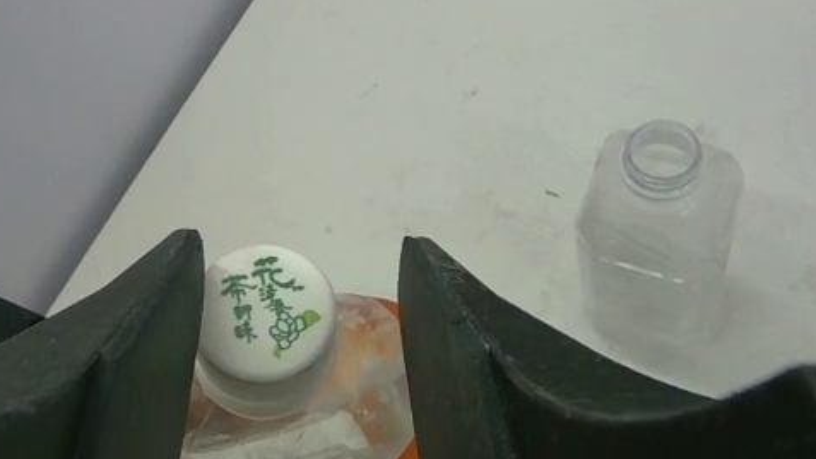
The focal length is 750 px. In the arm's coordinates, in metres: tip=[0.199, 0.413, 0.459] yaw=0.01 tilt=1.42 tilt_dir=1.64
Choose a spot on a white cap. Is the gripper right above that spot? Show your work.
White cap: pixel (271, 310)
Going straight down, the gripper lands at: (310, 261)
Offset right in the picture ≈ -0.008 m
Offset up in the picture ≈ -0.011 m
Picture right, in the arm's axes = (cos(yaw), sin(yaw)) = (cos(0.01), sin(0.01)) = (1.000, 0.010)
Picture up, in the arm's axes = (-sin(yaw), cos(yaw)) = (-0.010, 1.000)
Move = offset right × picture right + offset up × picture up = -0.008 × (1.000, 0.010) + (-0.011) × (-0.010, 1.000) = (-0.008, -0.011) m
New position = tip + move = (0.199, 0.413) + (-0.008, -0.011) = (0.191, 0.402) m
Distance to move = √((-0.008)² + (-0.011)²) = 0.014 m
Lined up (within 0.02 m)? 0.014 < 0.02, so yes
